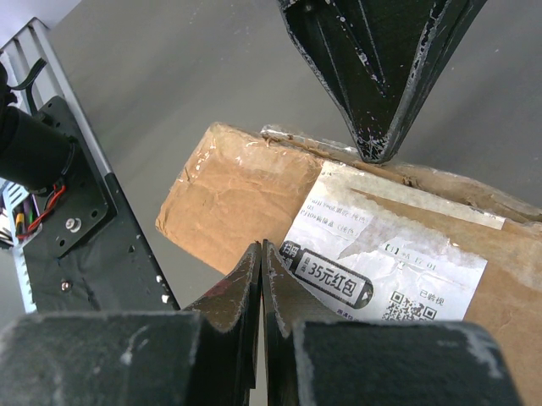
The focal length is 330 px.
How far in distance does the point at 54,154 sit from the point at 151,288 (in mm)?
170

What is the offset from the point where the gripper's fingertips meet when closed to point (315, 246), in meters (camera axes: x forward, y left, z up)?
(-0.006, -0.023, 0.003)

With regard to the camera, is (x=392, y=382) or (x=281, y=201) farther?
(x=281, y=201)

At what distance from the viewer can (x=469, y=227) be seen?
122 millimetres

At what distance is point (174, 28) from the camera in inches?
14.05

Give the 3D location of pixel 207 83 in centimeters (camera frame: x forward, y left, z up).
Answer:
(30.8, 5.9, 11.4)

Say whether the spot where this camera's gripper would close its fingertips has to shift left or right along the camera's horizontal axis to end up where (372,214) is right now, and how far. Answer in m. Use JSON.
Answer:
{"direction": "right", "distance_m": 0.046}

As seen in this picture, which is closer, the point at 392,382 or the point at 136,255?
the point at 392,382

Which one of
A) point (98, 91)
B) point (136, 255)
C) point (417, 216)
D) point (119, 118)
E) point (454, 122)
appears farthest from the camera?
point (98, 91)

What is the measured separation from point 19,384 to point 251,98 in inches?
10.78

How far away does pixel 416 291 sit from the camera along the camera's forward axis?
12.1 centimetres

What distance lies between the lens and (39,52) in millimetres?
455

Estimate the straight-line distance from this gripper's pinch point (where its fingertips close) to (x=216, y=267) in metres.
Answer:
0.027

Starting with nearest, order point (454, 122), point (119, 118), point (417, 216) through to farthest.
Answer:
point (417, 216)
point (454, 122)
point (119, 118)

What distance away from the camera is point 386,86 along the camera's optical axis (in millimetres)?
127

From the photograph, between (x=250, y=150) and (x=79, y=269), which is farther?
(x=79, y=269)

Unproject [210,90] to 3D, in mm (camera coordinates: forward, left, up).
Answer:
(303, 55, 105)

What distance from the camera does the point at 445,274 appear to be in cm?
11.9

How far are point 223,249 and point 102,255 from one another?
171mm

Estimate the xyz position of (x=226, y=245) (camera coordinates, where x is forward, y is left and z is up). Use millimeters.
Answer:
(163, 22, -20)

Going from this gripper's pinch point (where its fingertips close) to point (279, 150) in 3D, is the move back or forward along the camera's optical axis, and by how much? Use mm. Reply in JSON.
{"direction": "forward", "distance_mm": 20}

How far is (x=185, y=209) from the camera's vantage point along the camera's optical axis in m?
0.177

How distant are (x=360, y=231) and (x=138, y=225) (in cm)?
20.8

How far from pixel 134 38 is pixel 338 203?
1.167 ft

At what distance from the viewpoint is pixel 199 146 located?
0.612 ft

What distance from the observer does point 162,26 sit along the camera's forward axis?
0.367m

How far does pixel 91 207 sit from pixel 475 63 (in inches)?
12.68
